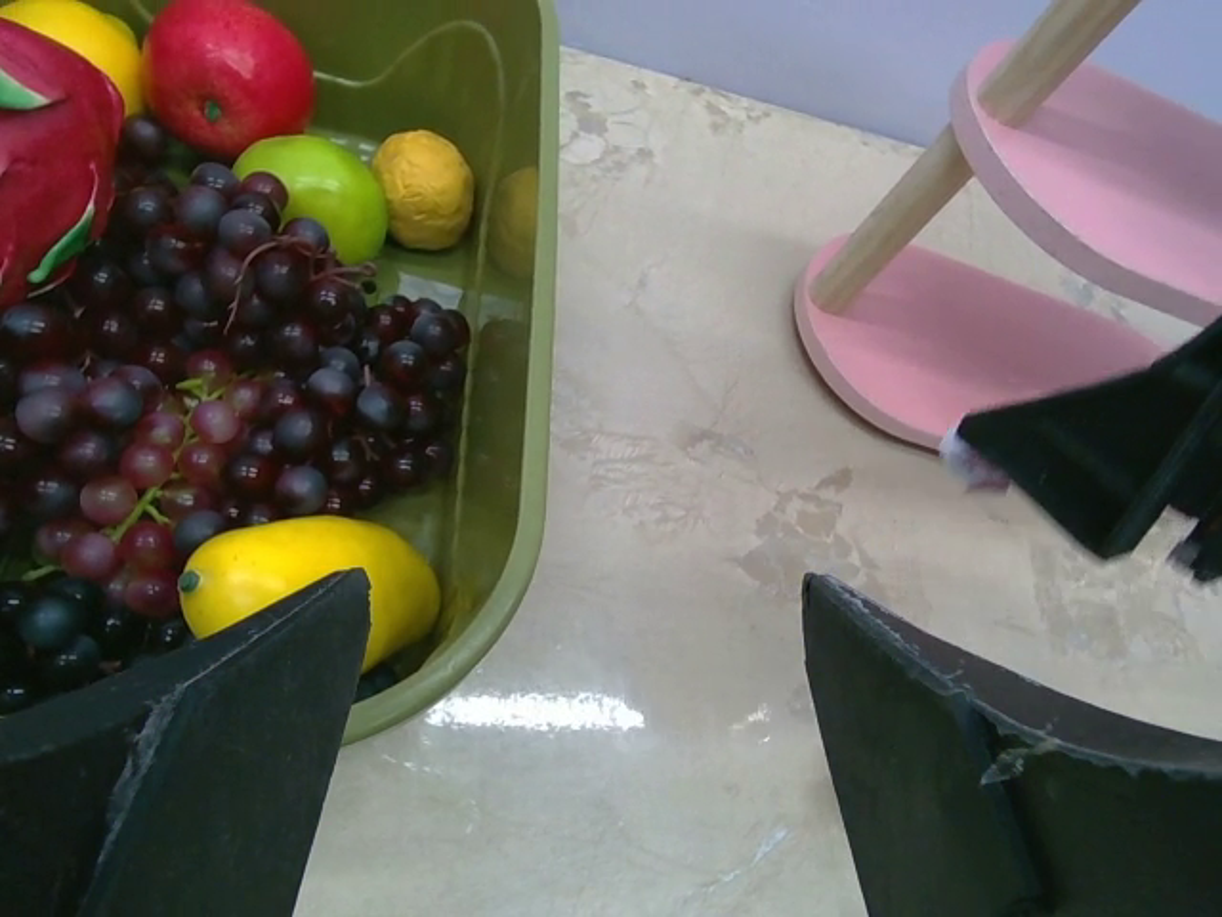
Input: the lemon at <426, 180>, width
Output: 0.048 m
Input: Give me the range from the camera to the lemon at <426, 180>.
Output: 0.390 m
